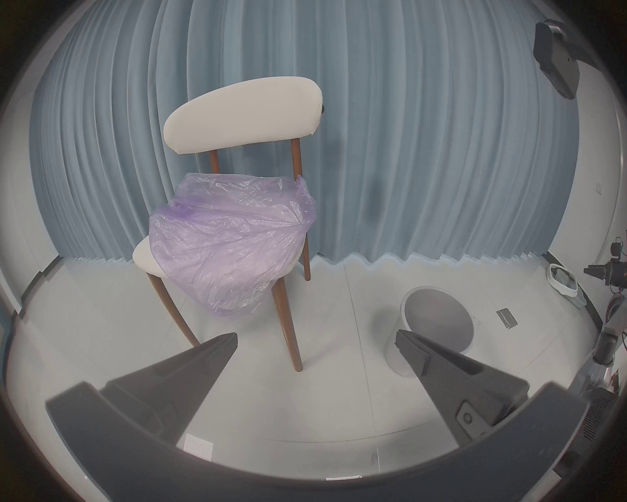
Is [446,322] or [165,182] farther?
[165,182]

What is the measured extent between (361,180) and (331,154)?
0.612 feet

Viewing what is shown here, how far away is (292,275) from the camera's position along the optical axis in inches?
34.31

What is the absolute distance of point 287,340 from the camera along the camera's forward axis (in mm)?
373

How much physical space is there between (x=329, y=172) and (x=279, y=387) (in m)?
0.807

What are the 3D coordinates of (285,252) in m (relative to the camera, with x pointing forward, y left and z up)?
(0.258, 0.042, -0.002)

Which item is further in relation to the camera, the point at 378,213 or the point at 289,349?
the point at 378,213

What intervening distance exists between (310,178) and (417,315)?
2.175ft

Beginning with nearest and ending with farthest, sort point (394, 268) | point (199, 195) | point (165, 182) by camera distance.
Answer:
point (199, 195), point (165, 182), point (394, 268)

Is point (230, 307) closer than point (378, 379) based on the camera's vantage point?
Yes

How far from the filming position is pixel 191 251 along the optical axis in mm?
235

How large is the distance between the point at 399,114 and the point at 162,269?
81.5 centimetres

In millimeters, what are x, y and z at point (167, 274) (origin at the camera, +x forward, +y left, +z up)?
(219, 233, -37)

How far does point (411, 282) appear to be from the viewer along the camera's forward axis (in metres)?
0.801

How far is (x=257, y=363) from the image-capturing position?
500 millimetres

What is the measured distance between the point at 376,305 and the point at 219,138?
2.769ft

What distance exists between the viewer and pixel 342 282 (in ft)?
2.697

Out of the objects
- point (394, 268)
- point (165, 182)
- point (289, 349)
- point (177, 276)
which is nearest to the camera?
point (177, 276)

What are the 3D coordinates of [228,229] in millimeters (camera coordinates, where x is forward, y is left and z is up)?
(266, 142, 36)

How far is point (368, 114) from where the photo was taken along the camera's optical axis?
0.539m

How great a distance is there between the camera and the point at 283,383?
0.449 meters

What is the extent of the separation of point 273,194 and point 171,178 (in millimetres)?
645

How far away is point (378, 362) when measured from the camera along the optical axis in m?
0.496
